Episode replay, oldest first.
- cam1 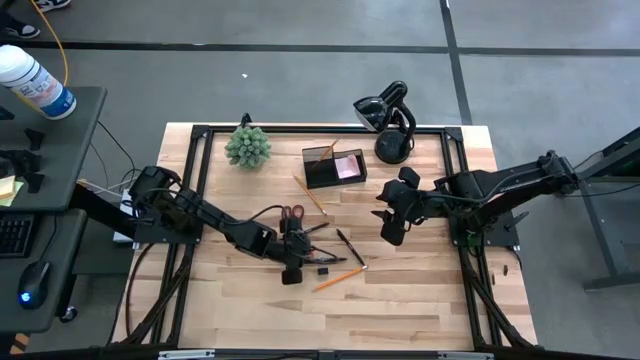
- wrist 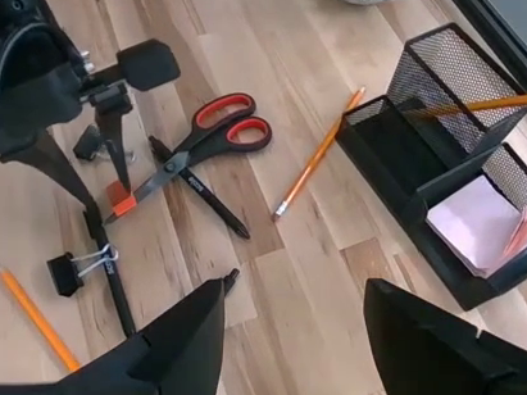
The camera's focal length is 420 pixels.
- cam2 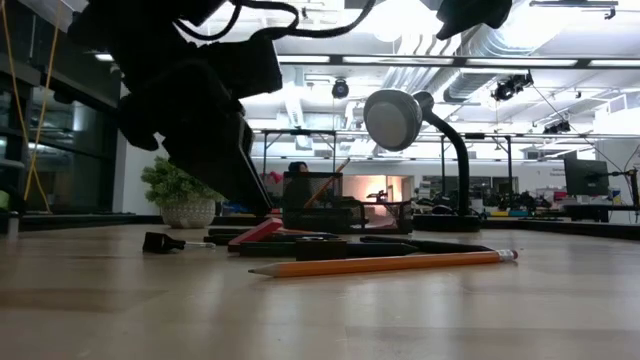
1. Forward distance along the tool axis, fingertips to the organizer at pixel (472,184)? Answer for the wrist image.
270 mm forward.
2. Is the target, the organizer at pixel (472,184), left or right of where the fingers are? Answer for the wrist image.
Hmm, right.
